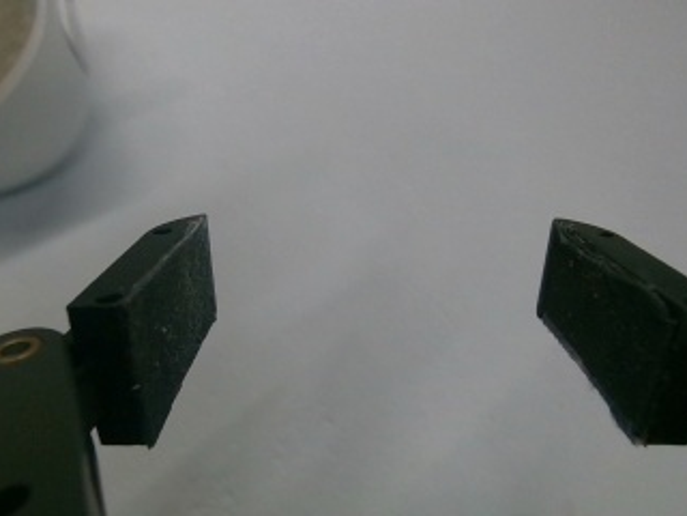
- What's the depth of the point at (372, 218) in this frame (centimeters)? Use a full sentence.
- The camera is separated from the point at (372, 218) by 19.9 centimeters.
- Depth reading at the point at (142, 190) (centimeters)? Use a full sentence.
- The estimated depth of the point at (142, 190) from the camera is 19.4 centimeters.
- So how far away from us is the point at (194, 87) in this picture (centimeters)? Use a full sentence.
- The camera is separated from the point at (194, 87) by 22.8 centimeters.
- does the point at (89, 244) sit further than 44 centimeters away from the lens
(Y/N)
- N
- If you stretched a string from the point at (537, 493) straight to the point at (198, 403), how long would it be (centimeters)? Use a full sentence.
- The actual distance between the point at (537, 493) and the point at (198, 403) is close to 11.4 centimeters.
